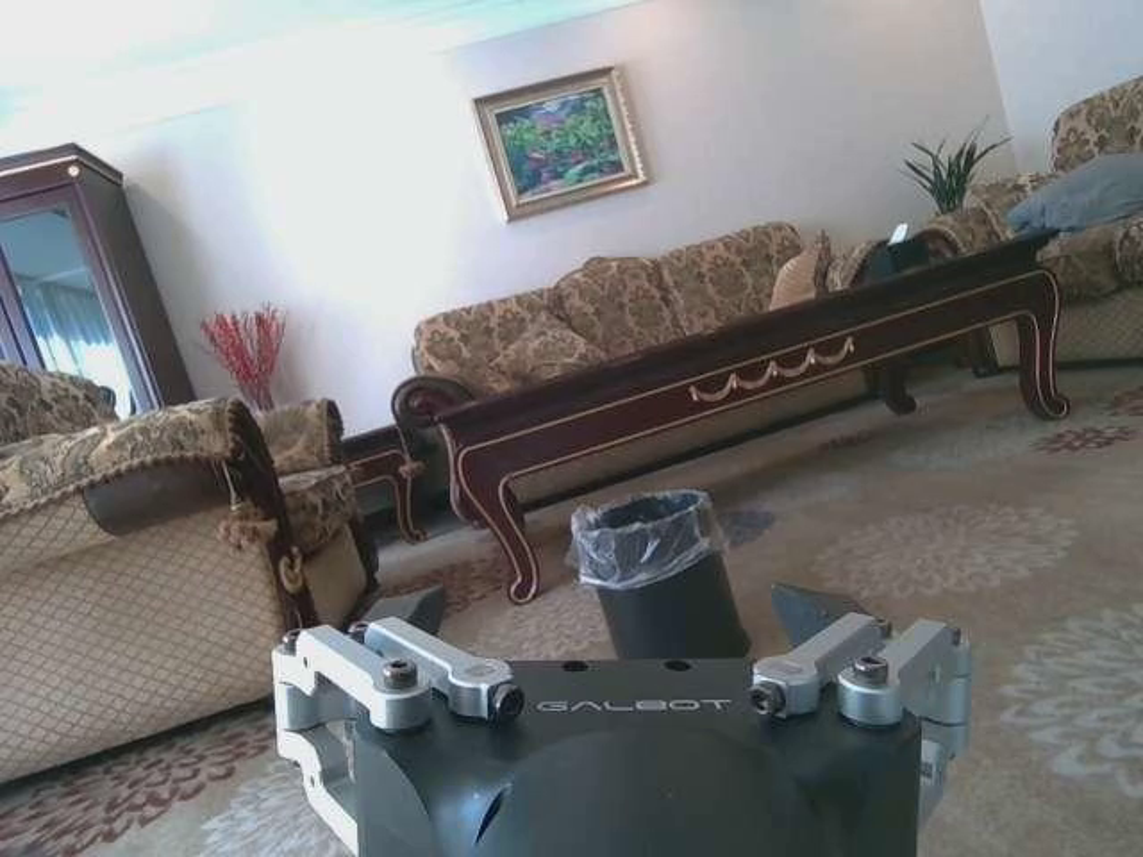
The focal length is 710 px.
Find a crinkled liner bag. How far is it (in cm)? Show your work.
Location: (636, 540)
Opposite edges: (569, 556), (715, 522)
Apparent size = √((715 − 569)² + (556 − 522)²) = 150 px
Actual size ≈ 24.1 cm
Distance = focal length × actual size / apparent size = 710 × 24.1 / 150 = 114.1 cm
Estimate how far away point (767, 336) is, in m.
1.76
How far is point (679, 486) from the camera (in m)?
2.53
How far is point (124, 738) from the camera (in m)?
1.41
